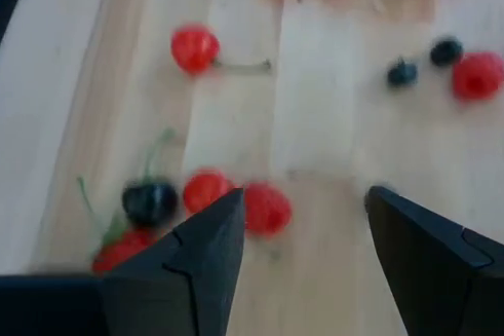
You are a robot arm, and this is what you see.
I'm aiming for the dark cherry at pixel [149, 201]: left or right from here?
left

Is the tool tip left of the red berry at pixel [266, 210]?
nope

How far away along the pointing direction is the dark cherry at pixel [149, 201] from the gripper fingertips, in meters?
0.039 meters

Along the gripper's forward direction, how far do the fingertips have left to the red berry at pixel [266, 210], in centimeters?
3.2 centimeters

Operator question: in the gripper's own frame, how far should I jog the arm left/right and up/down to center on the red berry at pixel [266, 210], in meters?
0.018 meters left, 0.020 meters down

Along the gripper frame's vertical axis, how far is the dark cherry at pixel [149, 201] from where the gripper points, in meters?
0.020 meters down

